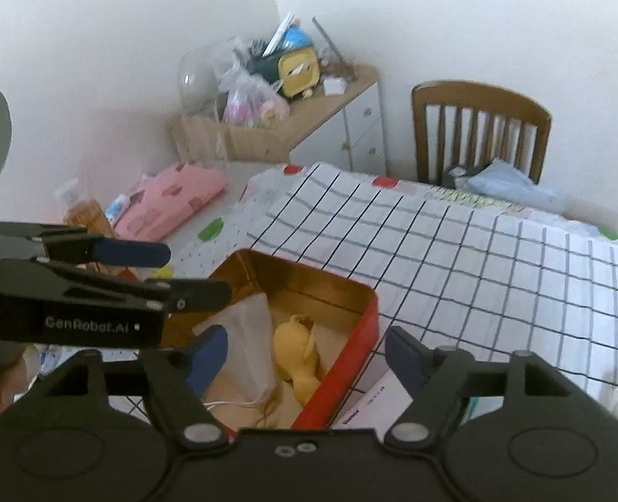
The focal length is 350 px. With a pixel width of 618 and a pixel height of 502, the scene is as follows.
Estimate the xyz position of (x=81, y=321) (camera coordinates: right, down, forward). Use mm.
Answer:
(-85, 27, 110)

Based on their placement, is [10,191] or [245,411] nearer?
[245,411]

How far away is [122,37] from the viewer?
24.66 inches

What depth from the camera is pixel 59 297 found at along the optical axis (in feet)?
0.347

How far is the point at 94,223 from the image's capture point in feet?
1.347

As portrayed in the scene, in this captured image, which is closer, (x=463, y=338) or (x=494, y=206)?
(x=463, y=338)

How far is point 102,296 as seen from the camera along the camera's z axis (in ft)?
0.397

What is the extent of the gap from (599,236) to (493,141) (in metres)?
0.673

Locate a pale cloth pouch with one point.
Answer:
(245, 339)

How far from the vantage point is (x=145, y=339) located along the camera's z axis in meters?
0.129

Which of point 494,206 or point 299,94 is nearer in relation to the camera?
point 494,206

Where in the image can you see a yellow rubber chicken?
[299, 353]

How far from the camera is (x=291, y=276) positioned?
396 millimetres

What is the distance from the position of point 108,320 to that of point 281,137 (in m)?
0.621

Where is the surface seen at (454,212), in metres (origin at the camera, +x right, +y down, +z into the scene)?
(0.215, -0.057, 0.486)

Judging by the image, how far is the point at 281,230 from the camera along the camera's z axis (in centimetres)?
51.9

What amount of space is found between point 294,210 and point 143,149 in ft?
1.618

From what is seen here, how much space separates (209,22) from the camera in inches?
32.55

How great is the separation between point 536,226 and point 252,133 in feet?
1.843
